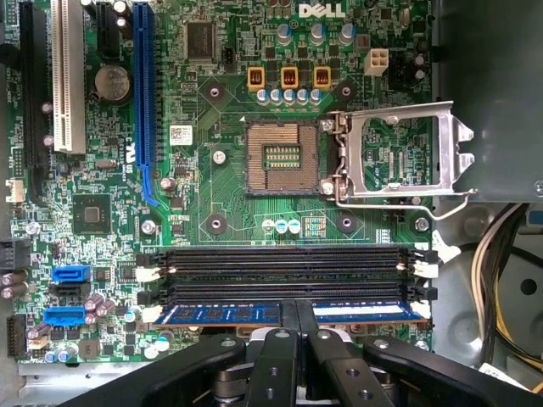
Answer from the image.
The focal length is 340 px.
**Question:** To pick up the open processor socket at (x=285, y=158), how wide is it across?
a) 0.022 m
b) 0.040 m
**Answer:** b

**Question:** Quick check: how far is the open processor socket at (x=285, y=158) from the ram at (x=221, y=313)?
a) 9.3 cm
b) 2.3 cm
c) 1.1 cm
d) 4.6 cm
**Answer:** a

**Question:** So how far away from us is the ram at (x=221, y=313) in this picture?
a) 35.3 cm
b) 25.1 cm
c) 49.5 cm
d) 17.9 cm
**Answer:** d

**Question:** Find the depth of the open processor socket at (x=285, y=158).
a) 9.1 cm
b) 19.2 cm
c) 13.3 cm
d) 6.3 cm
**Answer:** b

